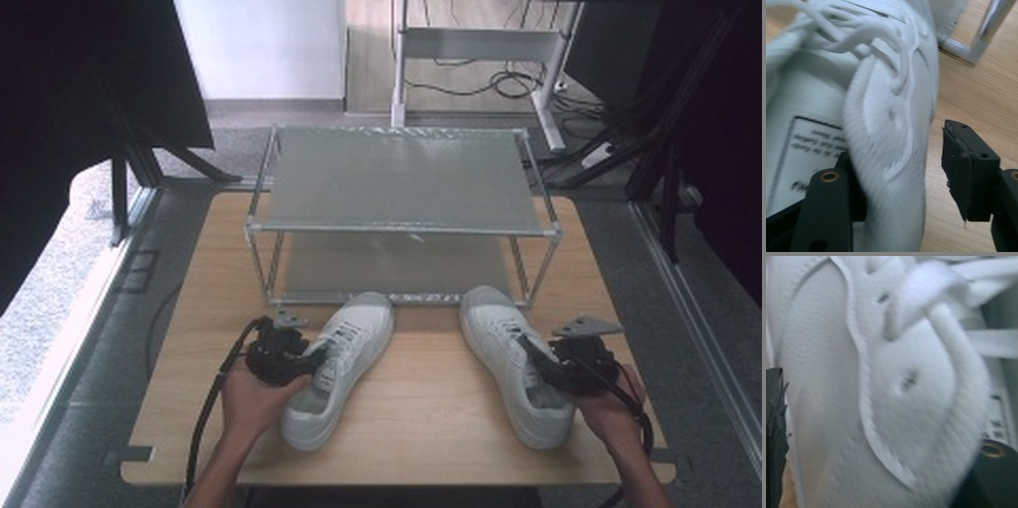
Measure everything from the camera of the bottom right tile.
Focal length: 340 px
Operator: closest to cam between the spot at pixel (1007, 416) and the spot at pixel (931, 409)?
Robot: the spot at pixel (931, 409)
Operator: How far is the spot at pixel (1006, 488) from where the picture was taken?
Robot: approx. 0.07 m
Operator: Where along the depth axis is the spot at pixel (838, 272), counting from the camera?
Robot: approx. 0.11 m
Operator: How far back from the lens is the spot at pixel (815, 501)?
Robot: approx. 0.08 m
Operator: Is the spot at pixel (813, 336) in excess of 0.22 m from the lens? Yes or no?
Robot: no
Operator: Depth to the spot at pixel (975, 295), please.
Robot: approx. 0.10 m
